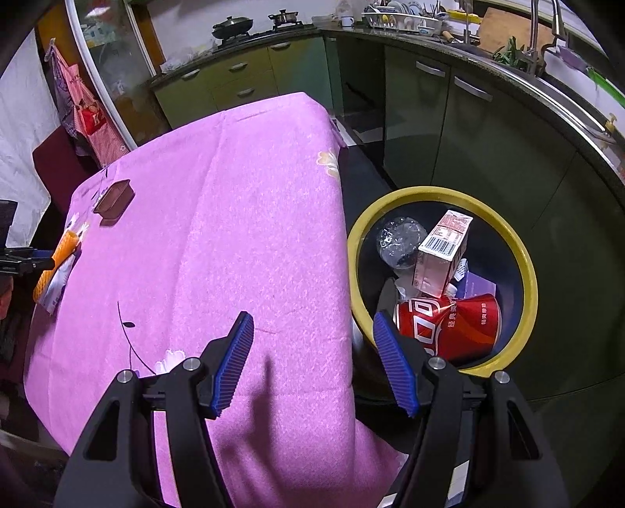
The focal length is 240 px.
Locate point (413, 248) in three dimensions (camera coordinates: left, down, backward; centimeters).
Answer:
(-11.6, -1.1, -25.6)

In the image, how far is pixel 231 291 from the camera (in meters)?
0.181

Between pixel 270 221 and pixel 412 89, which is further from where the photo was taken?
pixel 412 89

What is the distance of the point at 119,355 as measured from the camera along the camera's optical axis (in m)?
0.161

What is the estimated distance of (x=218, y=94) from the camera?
1344mm

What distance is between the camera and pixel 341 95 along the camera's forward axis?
1.361 metres

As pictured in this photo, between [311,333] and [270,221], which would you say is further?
[270,221]

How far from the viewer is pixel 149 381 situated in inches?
2.50

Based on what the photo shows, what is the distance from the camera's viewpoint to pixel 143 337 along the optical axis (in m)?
0.169

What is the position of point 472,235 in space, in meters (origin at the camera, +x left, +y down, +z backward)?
(-0.214, -0.029, -0.268)

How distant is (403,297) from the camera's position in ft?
0.935

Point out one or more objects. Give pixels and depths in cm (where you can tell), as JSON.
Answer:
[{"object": "orange sleeve", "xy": [58, 254]}, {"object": "red paper cup", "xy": [453, 324], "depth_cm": 19.3}, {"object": "brown tray", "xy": [114, 201], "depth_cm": 27.0}, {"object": "milk carton", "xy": [441, 254], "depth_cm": 20.4}]

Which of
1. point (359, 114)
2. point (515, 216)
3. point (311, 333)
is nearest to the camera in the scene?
point (311, 333)

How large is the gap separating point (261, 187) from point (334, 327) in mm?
162

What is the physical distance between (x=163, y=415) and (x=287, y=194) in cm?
22.9

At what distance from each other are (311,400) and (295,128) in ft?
1.019

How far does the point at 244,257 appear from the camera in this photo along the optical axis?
0.196m

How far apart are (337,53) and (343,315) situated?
1582 millimetres
